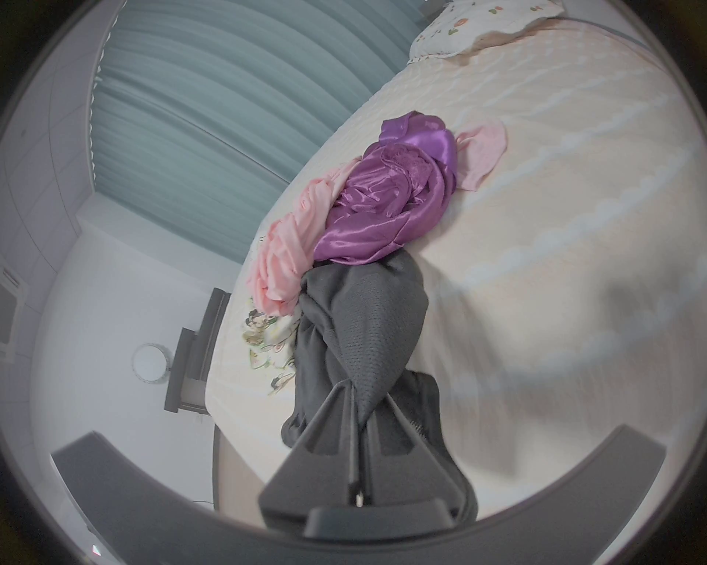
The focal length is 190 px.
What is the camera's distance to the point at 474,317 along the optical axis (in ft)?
0.387

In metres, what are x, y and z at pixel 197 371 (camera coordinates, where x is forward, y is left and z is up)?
(1.740, 1.839, -1.044)

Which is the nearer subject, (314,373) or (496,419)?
(496,419)

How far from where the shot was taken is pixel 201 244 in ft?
7.184

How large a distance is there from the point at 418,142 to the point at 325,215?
133 millimetres

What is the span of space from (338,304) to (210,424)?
3.032 metres

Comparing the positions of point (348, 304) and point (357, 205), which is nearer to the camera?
point (348, 304)

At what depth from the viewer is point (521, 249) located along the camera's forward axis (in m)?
0.106

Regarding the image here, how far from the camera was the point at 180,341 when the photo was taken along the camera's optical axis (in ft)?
5.575

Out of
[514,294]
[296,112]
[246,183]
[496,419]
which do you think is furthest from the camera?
[246,183]

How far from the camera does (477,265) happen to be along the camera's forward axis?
0.421 feet

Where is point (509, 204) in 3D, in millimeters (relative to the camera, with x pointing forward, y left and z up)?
(121, -127, 64)

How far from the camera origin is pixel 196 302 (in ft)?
7.195

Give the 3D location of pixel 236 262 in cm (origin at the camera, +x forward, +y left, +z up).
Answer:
(253.5, 170.0, 30.2)

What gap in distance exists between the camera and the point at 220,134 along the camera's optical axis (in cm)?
109.2

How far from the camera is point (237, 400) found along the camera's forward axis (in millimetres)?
405

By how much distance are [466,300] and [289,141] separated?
166.4 cm

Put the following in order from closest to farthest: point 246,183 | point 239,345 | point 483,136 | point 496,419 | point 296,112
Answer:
point 496,419 → point 483,136 → point 239,345 → point 296,112 → point 246,183

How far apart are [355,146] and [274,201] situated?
5.071 ft

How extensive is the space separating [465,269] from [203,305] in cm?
306.5

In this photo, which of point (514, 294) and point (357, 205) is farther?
point (357, 205)

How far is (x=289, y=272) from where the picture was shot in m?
0.211

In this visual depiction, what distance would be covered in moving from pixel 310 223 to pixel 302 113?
57.00 inches
